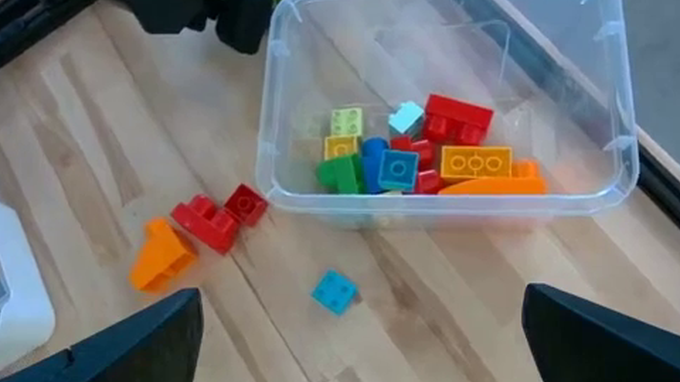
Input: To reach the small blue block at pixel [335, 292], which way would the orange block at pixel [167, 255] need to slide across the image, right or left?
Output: right
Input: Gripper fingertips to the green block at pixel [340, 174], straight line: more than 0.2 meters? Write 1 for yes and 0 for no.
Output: 1
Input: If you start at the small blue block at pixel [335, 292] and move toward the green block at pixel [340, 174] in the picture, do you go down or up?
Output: up
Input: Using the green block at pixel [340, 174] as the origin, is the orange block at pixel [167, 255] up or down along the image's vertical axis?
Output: down
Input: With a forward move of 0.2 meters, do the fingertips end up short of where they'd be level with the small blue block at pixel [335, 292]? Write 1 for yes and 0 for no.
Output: 1
